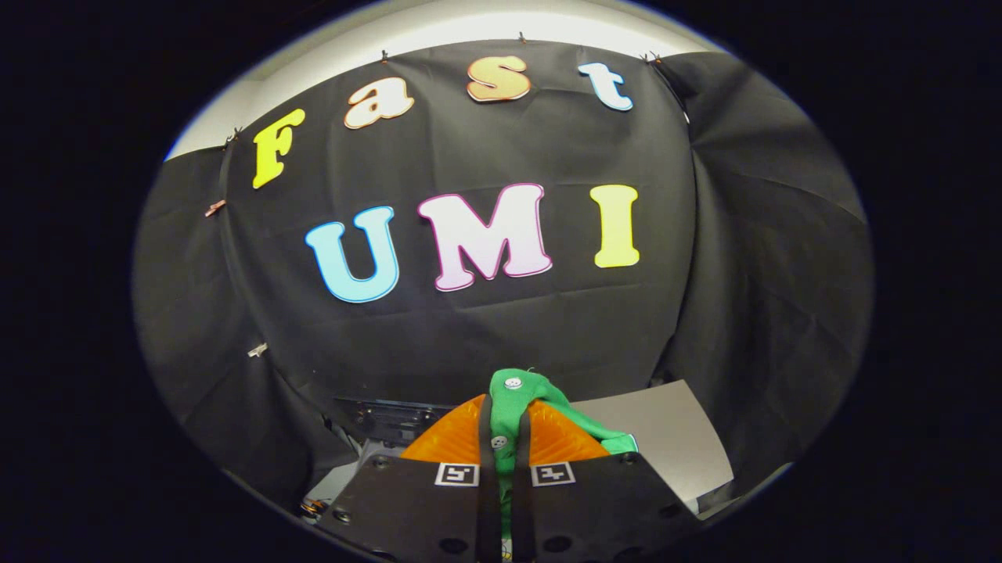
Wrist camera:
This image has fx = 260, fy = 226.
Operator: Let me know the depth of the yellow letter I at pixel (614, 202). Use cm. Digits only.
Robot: 69.2
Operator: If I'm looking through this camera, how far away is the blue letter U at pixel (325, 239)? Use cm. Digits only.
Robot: 63.6
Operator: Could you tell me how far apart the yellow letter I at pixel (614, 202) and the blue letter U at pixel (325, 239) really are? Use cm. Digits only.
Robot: 90.6
